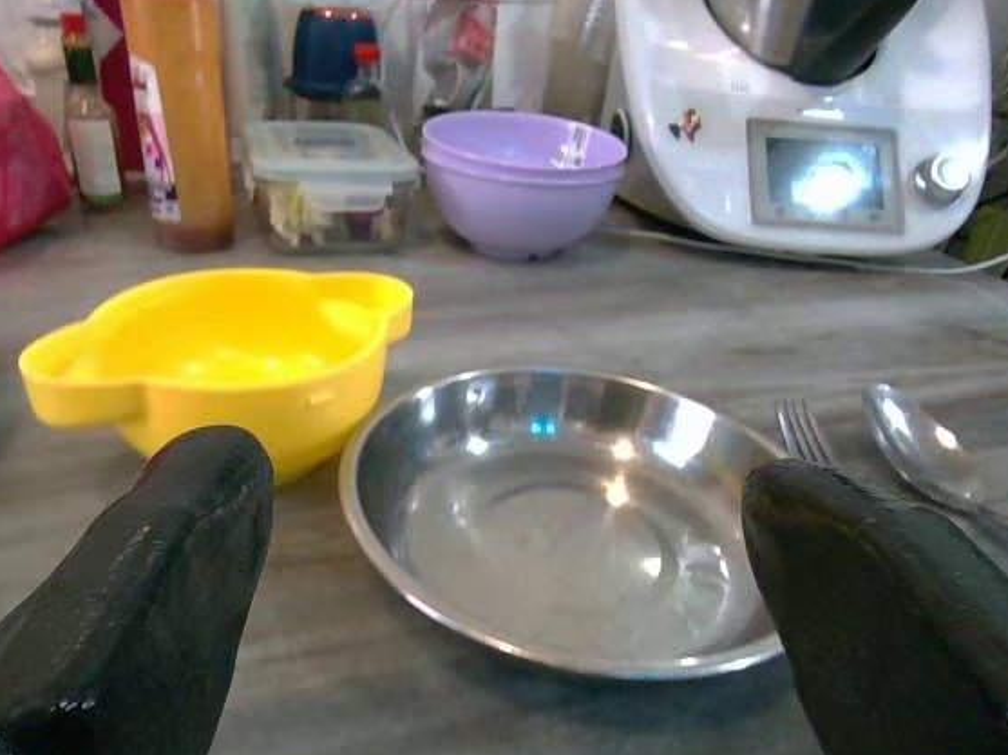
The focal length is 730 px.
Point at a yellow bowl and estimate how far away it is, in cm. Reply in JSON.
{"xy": [277, 353], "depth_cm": 30.8}
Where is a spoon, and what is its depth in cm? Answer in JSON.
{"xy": [923, 453], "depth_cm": 30.8}
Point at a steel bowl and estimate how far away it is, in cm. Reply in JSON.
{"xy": [551, 509], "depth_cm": 27.0}
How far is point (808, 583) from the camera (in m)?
0.09
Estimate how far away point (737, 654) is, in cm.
18.2
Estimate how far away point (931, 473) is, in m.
0.31
